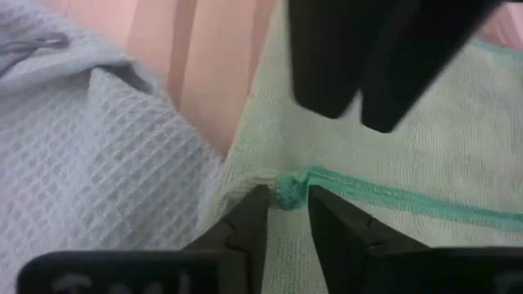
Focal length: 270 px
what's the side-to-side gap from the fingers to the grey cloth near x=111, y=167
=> Compared with the fingertips, the grey cloth near x=111, y=167 sits off to the side by 89 mm to the left.
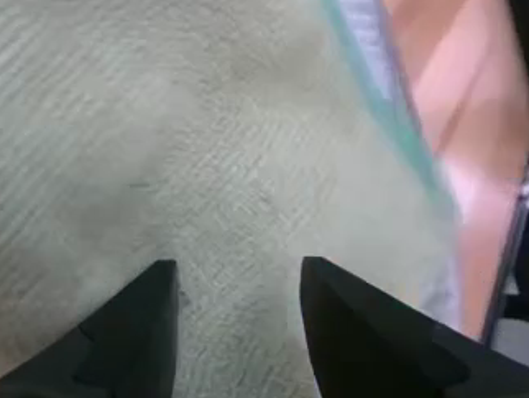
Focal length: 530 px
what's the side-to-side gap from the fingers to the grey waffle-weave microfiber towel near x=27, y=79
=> Compared with the fingertips, the grey waffle-weave microfiber towel sits off to the side by 41 mm to the left.
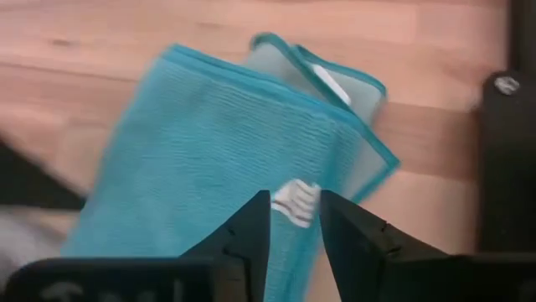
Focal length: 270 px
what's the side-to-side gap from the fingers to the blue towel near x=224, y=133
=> Compared with the fingertips, the blue towel sits off to the side by 38 mm to the left.
